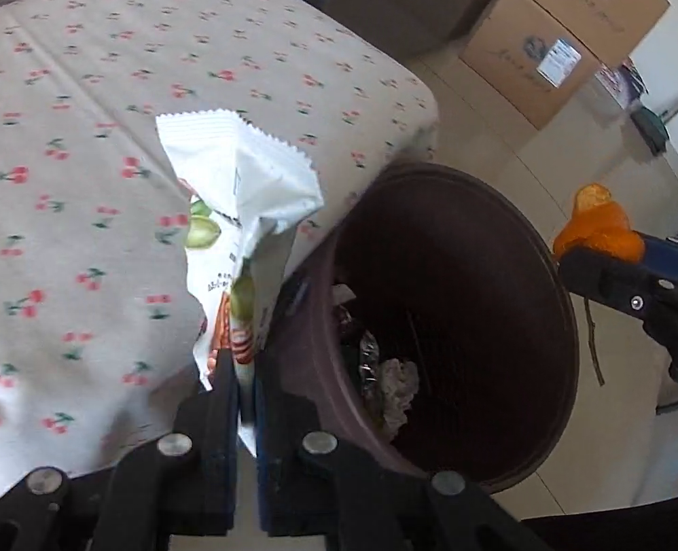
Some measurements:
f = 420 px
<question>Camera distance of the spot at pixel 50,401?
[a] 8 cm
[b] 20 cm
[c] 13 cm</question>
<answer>[c]</answer>
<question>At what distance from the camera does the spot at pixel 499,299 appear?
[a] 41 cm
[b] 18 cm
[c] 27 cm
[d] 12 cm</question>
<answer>[a]</answer>
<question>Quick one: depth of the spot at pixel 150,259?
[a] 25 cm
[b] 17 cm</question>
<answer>[b]</answer>
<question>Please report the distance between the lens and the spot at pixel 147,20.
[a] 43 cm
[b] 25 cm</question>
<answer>[b]</answer>
